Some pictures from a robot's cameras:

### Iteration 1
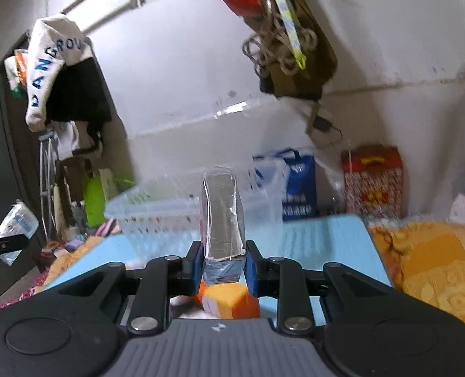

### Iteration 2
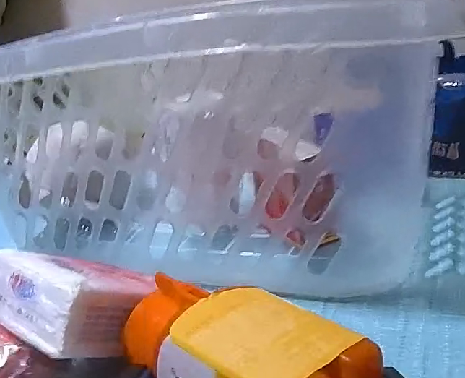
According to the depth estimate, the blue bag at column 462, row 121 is 77 centimetres from the camera.
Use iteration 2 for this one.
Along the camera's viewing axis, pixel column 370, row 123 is 19 centimetres out.
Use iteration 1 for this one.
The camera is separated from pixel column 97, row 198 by 117 centimetres.
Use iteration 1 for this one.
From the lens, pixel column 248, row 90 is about 102 centimetres away.
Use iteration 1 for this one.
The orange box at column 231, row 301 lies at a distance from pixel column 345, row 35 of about 102 centimetres.
